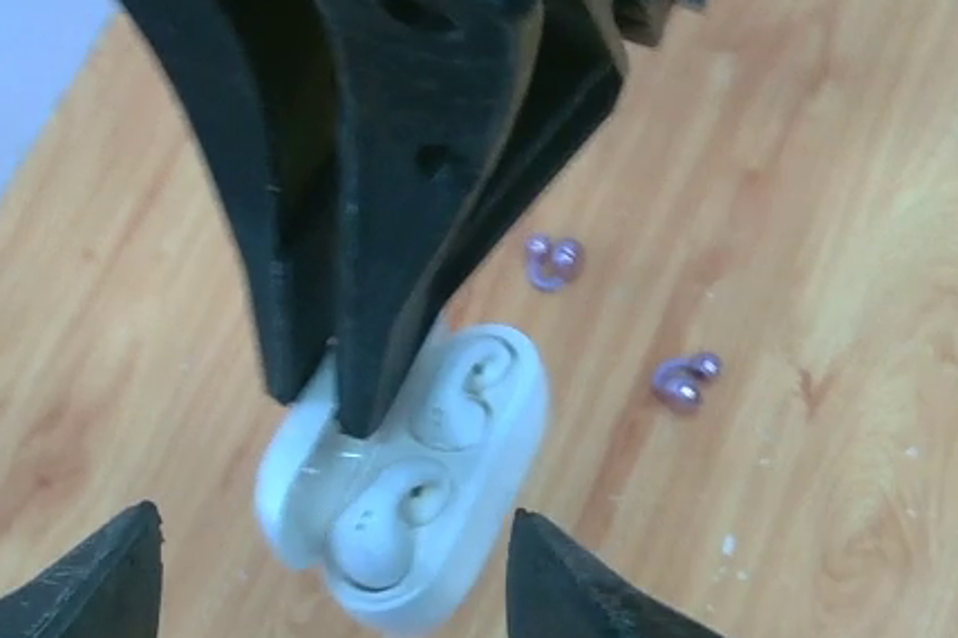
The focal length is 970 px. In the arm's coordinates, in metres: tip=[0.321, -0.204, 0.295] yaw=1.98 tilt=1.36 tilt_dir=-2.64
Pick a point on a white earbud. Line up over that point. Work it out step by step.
White earbud: pixel (399, 502)
Going straight down, the gripper lands at: (393, 575)
Error right in the picture ~ 0.002 m
Error up in the picture ~ 0.012 m
Picture right, in the arm's axes = (cos(yaw), sin(yaw)) = (cos(1.98), sin(1.98)) = (-0.398, 0.917)
Picture up, in the arm's axes = (-sin(yaw), cos(yaw)) = (-0.917, -0.398)
Move = error right * picture right + error up * picture up = 0.002 * (-0.398, 0.917) + 0.012 * (-0.917, -0.398) = (-0.012, -0.003) m
New position = tip + move = (0.321, -0.204) + (-0.012, -0.003) = (0.309, -0.207) m
Length of the move = sqrt((-0.012)**2 + (-0.003)**2) = 0.012 m
Lined up before moving (within 0.02 m)? 0.012 < 0.02, so yes
